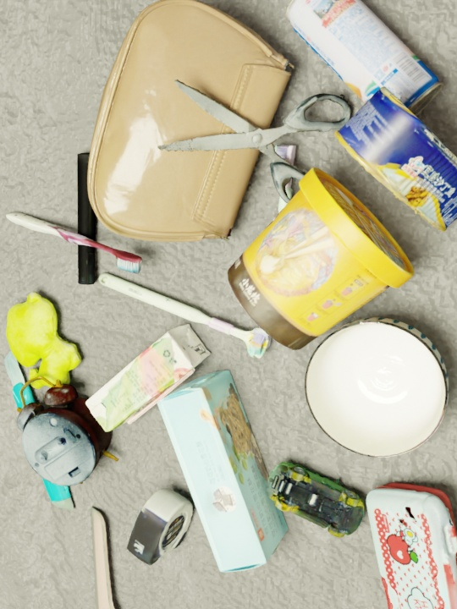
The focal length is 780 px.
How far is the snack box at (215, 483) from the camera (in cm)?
73.2
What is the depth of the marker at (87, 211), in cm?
77.9
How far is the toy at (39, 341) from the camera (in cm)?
82.0
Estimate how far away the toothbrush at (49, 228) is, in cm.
77.4
